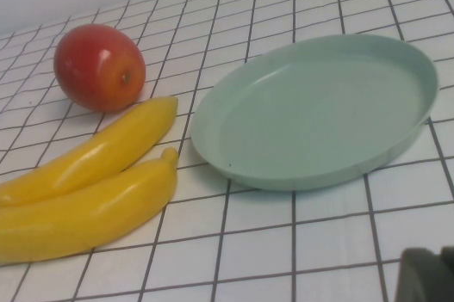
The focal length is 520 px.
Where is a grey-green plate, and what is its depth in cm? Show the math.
Location: (319, 111)
Opposite edges: (196, 150), (437, 76)
Apparent size = sqrt((437 - 196)**2 + (150 - 76)**2) = 252 px
True size ~ 18.2 cm
Depth = focal length * true size / apparent size = 520 * 18.2 / 252 = 37.6 cm
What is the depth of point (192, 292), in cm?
31.8
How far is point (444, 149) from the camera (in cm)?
34.1
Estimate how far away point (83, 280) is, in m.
0.354
